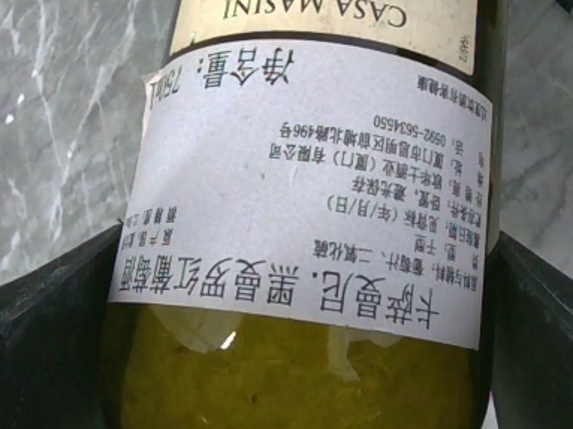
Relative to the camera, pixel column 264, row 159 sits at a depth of 0.10m.
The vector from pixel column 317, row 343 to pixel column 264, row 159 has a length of 0.03m.
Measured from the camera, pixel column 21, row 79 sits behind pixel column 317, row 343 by 0.21m.
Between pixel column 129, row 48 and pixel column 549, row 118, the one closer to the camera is pixel column 549, row 118.
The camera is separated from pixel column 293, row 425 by 0.09m.
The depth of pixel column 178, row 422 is 0.10m.
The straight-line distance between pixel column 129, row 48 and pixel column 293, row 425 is 0.24m.
